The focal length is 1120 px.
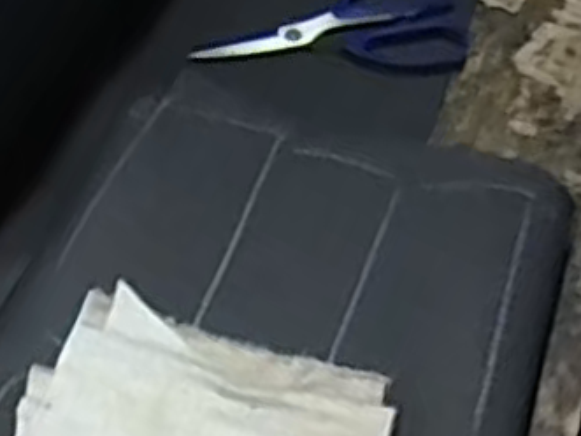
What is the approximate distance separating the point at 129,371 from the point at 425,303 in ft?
0.503

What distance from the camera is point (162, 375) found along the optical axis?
0.546 metres

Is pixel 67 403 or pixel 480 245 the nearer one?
pixel 67 403

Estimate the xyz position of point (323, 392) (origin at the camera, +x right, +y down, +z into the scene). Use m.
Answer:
(0.016, 0.085, 0.561)

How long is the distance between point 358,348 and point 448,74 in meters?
0.218

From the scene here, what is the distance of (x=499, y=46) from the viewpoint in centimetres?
73.0

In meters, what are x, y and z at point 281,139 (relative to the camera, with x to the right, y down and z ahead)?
(-0.005, -0.045, 0.648)

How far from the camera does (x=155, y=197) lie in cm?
61.6

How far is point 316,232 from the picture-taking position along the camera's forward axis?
2.047 feet

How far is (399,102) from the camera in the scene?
0.690 meters

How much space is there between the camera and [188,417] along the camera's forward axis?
0.537 metres

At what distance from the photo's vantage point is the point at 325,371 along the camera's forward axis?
22.21 inches

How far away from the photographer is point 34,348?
1.846ft

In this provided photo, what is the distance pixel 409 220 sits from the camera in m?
0.611

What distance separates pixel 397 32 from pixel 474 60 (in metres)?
0.052

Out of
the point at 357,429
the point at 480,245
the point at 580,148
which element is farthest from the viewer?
the point at 580,148

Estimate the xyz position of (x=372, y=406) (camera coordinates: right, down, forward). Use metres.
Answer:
(0.038, 0.087, 0.539)

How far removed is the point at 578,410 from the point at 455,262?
0.099m

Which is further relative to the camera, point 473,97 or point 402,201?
point 473,97

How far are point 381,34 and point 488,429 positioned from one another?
27.9 centimetres

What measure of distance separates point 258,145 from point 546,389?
20.2 cm

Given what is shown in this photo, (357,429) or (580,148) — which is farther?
(580,148)

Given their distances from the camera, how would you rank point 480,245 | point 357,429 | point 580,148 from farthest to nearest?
point 580,148 > point 480,245 > point 357,429
